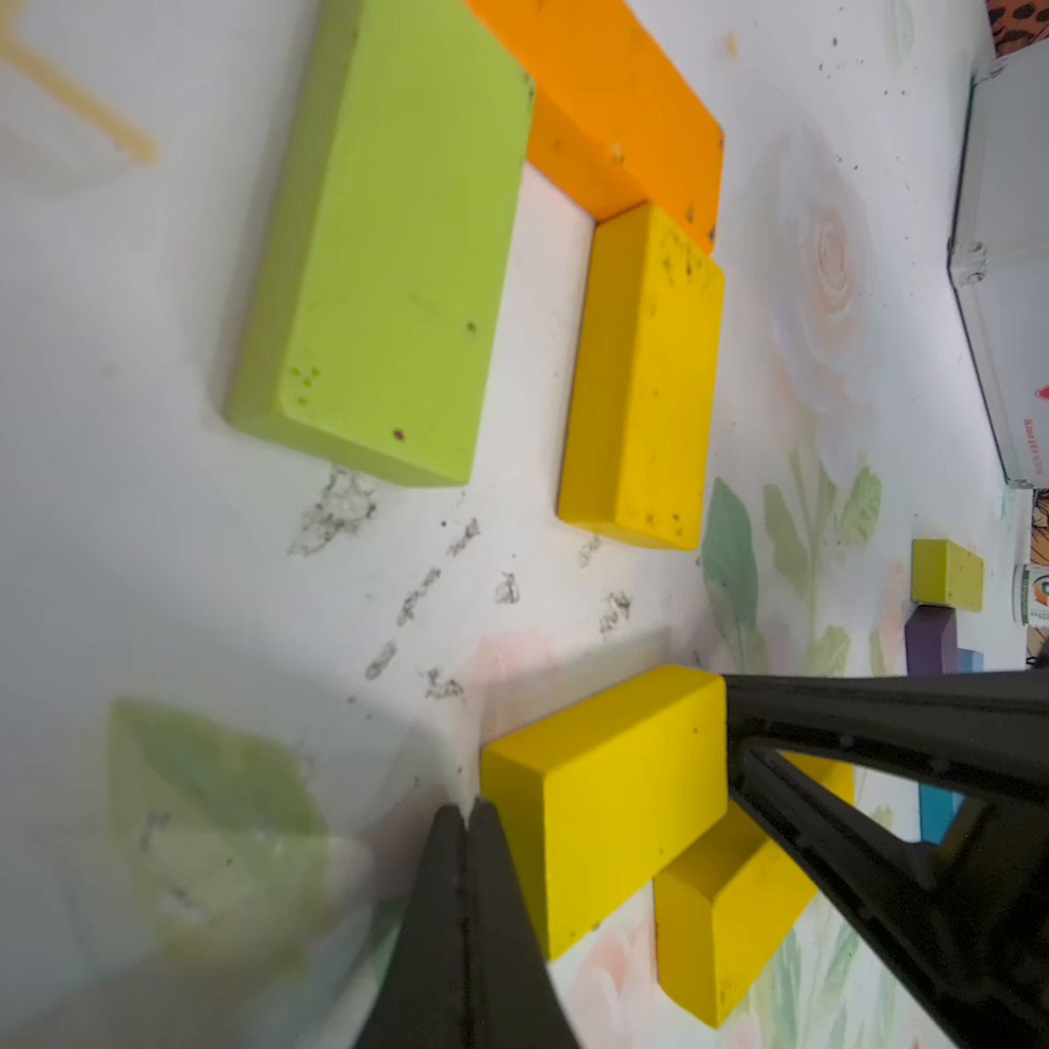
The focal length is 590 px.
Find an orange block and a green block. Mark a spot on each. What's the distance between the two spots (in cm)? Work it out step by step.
Orange block: pixel (627, 140), depth ≈ 10.6 cm
Green block: pixel (364, 362), depth ≈ 7.2 cm
Offset in the image plane ≈ 6.2 cm
Depth offset = 10.6 − 7.2 = 3.4 cm
Total distance = √(offset in the image plane² + depth offset²) = √(6.2² + 3.4²) = 7.1 cm
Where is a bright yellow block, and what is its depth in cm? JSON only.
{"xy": [948, 573], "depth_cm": 27.9}
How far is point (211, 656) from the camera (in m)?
0.073
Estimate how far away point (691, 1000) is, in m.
0.134
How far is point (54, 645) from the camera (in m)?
0.063
